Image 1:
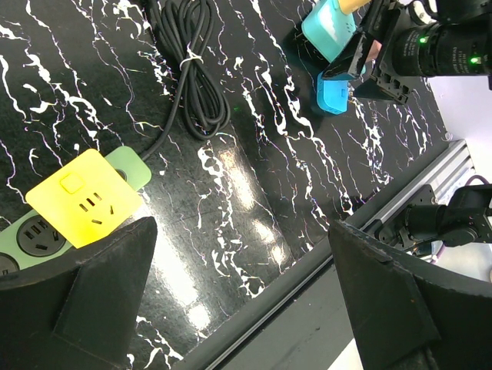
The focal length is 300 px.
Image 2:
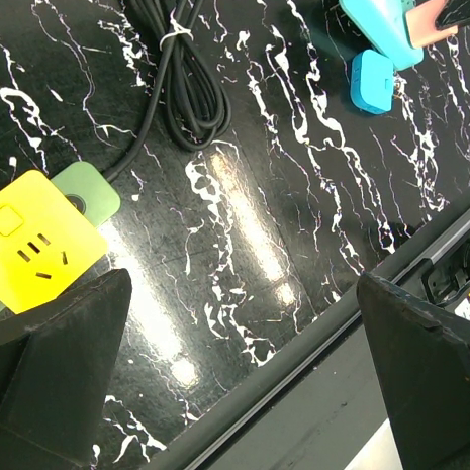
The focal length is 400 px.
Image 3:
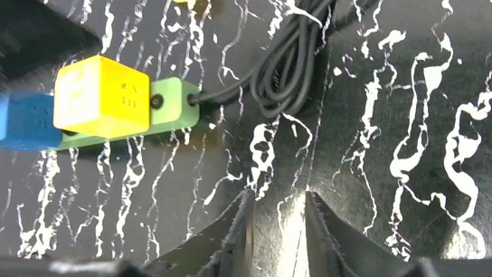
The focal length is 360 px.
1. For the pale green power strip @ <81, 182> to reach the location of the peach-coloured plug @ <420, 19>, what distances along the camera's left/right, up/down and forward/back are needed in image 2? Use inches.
right 12.1, up 7.8, forward 6.1
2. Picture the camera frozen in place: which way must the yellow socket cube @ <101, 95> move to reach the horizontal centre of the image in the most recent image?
right
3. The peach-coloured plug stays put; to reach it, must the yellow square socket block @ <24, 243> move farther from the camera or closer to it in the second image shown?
farther
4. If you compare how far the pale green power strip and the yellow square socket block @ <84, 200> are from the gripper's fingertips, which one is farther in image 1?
pale green power strip
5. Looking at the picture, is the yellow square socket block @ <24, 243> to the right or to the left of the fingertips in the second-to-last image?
left
